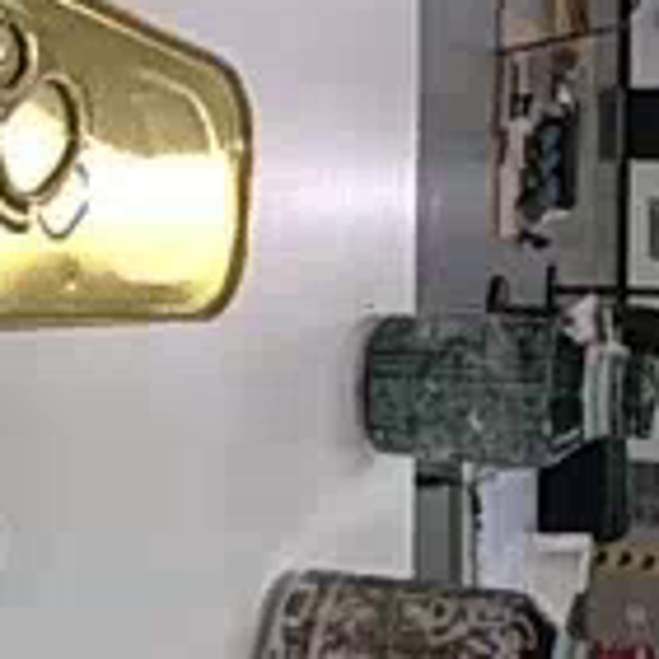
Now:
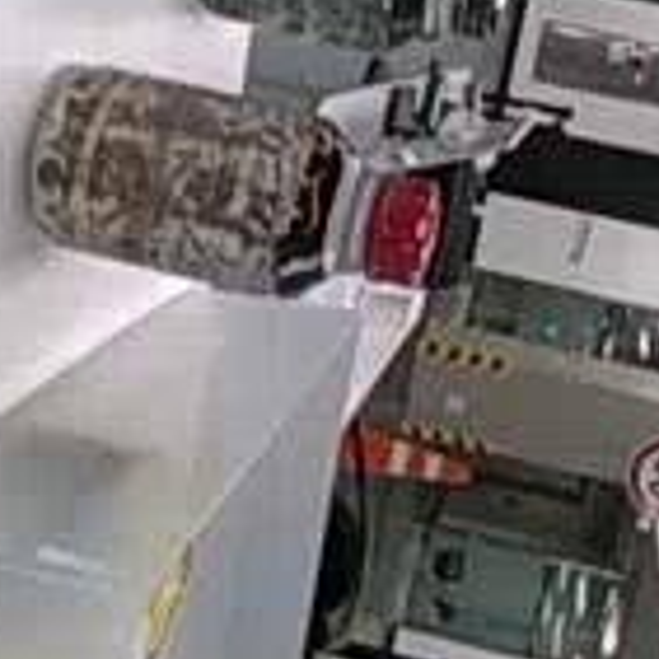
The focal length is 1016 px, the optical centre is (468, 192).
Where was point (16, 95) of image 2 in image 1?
[239, 641]
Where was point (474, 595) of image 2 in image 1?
out of view
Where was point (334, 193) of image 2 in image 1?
out of view
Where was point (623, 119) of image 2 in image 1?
out of view
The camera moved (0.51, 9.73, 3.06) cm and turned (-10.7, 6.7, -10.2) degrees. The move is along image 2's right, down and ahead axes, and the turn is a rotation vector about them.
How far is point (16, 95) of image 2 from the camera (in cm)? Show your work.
In image 1: (239, 641)
Lens distortion: small
Corrected for the turn = (239, 641) rotated by (10.7, -6.7, 10.2) degrees = (69, 386)
Parallax in y = 386 − 95 = 291 px
Pixels from centre = 386 − 192 = 194 px
Depth = (focal length × move down − pixels from centre × move ahead) / parallax = (1016 × 9.73 − 194 × 3.06) / 291 = (9885.68 − 593.64) / 291 = 9292.04 / 291 = 31.9 cm
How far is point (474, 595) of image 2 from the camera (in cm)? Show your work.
In image 1: out of view, so can't triangulate
Depth by eye ≈ 912.7 cm
